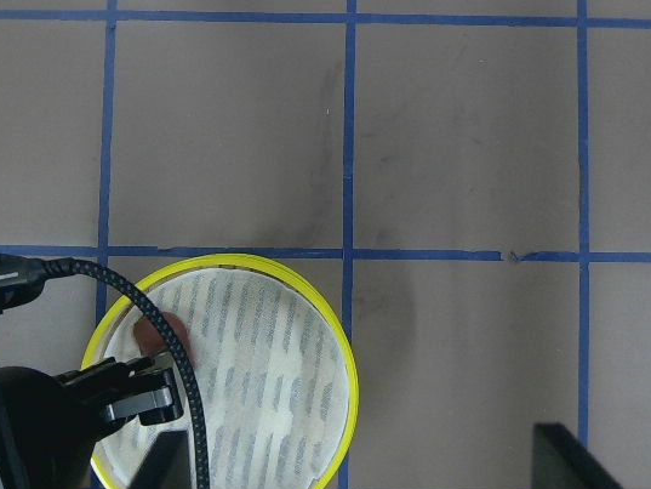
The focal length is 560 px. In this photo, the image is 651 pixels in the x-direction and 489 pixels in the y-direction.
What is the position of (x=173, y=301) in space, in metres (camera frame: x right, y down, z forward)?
(-0.128, 0.048, 0.474)

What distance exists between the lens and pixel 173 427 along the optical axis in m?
0.480

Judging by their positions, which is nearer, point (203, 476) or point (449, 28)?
point (203, 476)

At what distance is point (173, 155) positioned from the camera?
0.560 meters

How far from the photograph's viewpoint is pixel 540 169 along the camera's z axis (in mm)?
567

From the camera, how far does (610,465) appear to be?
1.856 feet

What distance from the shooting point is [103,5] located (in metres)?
0.560

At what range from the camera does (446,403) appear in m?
0.564

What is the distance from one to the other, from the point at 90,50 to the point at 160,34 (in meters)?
0.073

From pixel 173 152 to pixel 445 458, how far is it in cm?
40.8

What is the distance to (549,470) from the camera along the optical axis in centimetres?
13.7

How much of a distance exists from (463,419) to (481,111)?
310mm

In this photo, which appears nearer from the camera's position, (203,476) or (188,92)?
(203,476)

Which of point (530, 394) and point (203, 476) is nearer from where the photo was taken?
point (203, 476)

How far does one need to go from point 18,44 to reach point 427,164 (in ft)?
1.415

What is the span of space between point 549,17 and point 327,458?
0.479 metres

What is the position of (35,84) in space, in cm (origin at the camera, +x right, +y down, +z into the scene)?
(-29.3, -16.2, 55.8)

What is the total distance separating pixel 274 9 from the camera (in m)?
0.563

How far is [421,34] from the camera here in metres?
0.566

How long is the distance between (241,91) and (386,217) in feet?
0.636

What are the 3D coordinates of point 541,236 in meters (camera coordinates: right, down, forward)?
(0.217, -0.009, 0.567)
